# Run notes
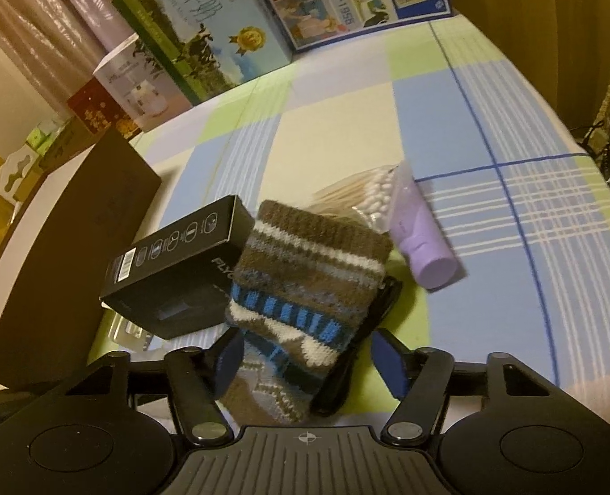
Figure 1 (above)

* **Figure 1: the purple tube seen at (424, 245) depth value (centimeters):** 19.5
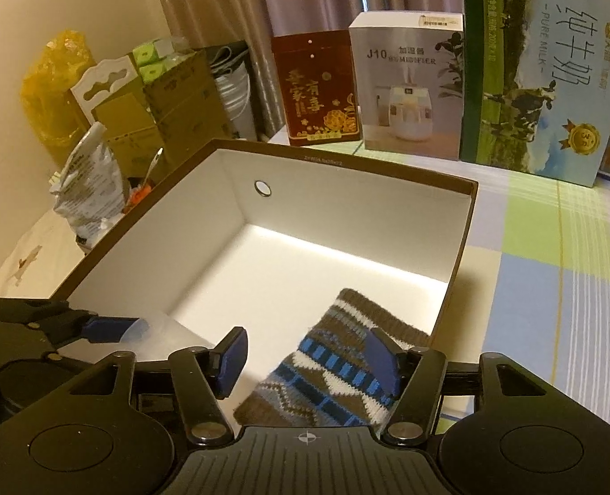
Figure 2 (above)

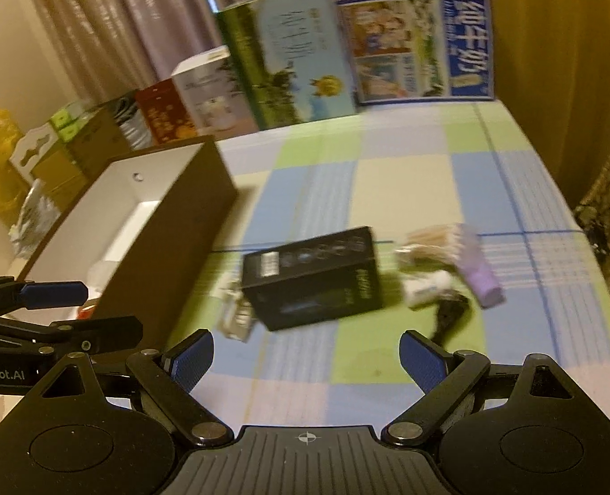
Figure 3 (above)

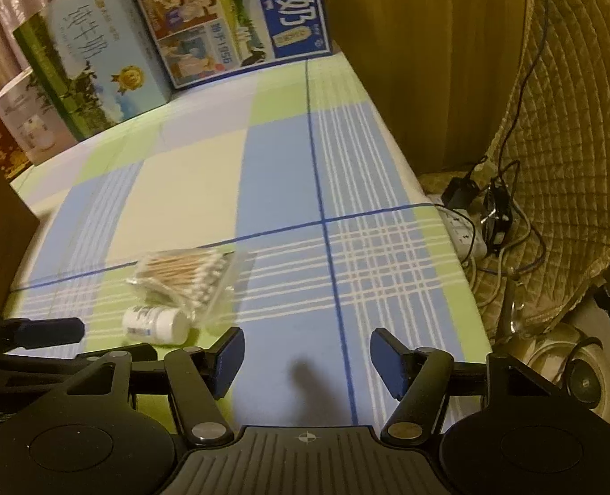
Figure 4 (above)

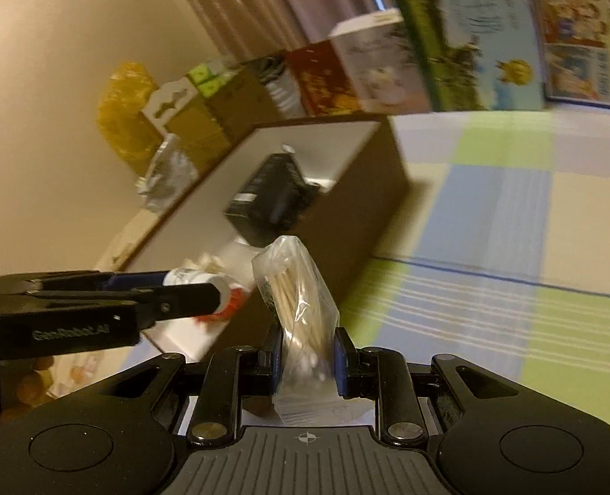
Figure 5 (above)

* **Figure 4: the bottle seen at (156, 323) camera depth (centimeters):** 21.6
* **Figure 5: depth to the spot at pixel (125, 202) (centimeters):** 158.9
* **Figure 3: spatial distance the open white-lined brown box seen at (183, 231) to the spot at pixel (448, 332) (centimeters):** 32.7
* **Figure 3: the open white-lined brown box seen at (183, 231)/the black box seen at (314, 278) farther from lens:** open white-lined brown box
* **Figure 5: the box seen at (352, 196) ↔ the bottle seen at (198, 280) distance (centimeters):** 19.1
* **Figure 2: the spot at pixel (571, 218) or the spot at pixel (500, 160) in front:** spot at pixel (571, 218)
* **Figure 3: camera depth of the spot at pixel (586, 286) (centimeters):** 27.0
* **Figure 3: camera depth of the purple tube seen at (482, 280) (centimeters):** 29.3
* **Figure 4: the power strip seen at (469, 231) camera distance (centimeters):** 57.0
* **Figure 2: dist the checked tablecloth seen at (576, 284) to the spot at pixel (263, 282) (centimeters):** 31.9
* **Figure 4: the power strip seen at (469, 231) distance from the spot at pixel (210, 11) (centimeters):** 58.3
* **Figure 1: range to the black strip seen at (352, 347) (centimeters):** 18.8
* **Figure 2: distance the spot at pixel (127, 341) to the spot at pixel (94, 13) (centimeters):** 167.9
